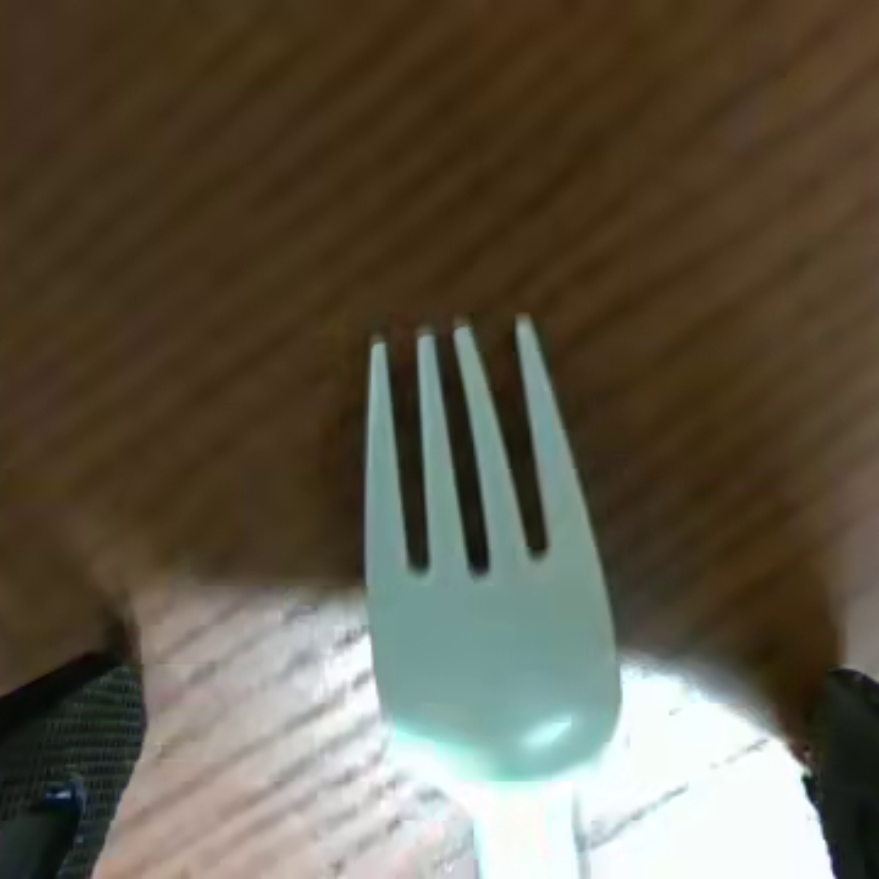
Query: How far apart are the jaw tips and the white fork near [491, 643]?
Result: 0.018m
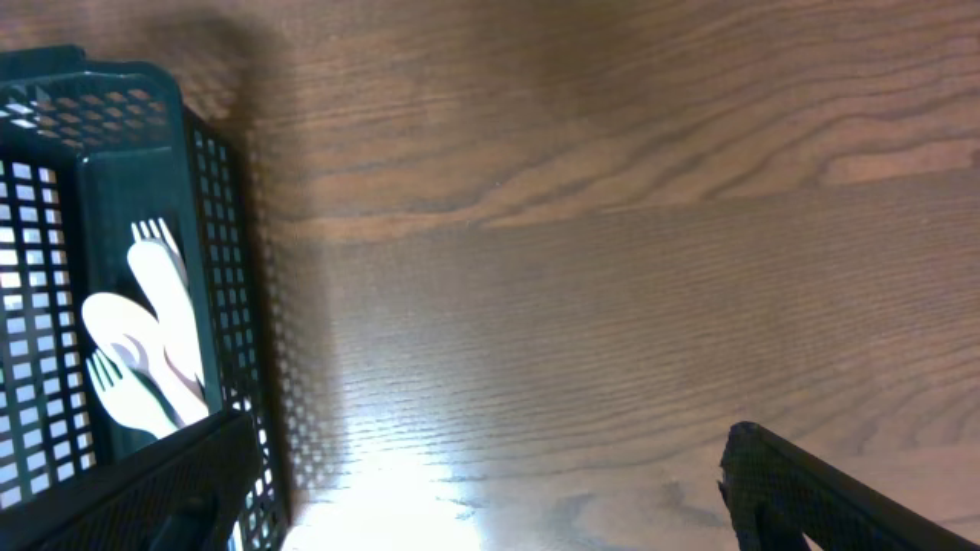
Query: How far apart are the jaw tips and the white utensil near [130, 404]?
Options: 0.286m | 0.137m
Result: 0.286m
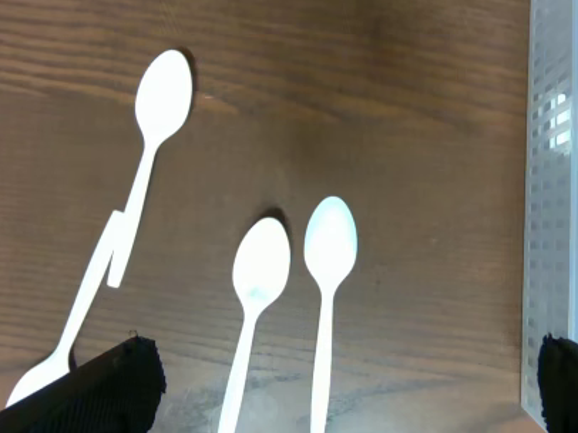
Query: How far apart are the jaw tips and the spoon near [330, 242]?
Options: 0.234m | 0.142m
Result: 0.234m
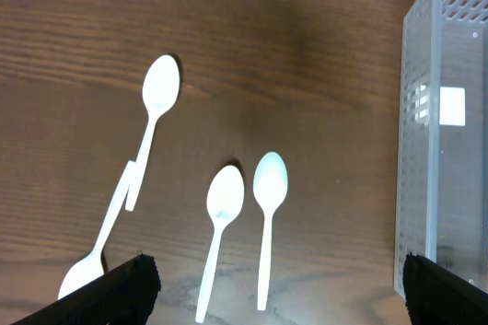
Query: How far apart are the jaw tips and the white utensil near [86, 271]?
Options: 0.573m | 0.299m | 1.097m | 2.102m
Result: 0.299m
